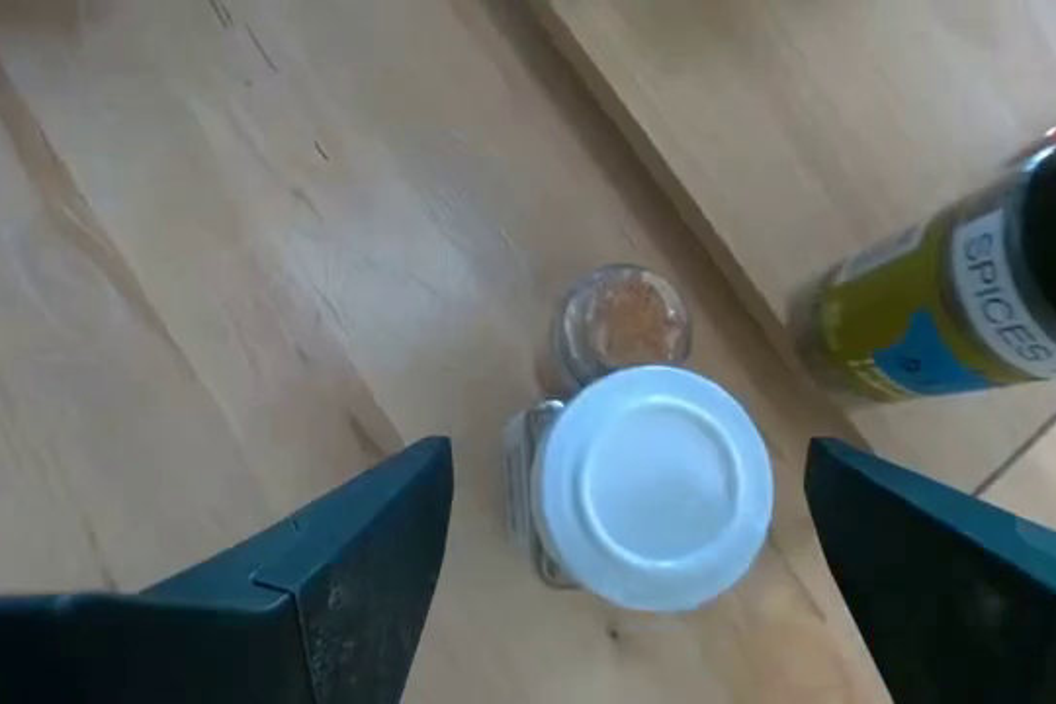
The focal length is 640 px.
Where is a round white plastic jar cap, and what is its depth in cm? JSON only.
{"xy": [654, 480], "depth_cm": 11.4}
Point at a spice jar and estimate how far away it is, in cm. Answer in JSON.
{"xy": [620, 329], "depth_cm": 16.8}
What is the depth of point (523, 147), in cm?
23.8
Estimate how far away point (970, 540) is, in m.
0.068
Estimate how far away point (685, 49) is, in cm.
20.6
